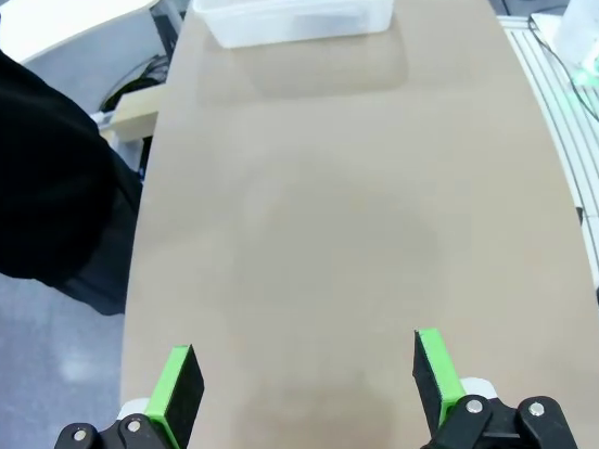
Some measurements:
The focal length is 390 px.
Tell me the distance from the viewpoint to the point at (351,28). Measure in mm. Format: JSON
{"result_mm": 587}
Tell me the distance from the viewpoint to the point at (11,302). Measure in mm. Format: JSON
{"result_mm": 1588}
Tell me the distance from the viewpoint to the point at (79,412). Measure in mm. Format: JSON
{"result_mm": 1337}
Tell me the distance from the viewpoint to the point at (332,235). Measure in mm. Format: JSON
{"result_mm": 469}
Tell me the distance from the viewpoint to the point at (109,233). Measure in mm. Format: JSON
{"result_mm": 663}
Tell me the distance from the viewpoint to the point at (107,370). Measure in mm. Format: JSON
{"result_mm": 1394}
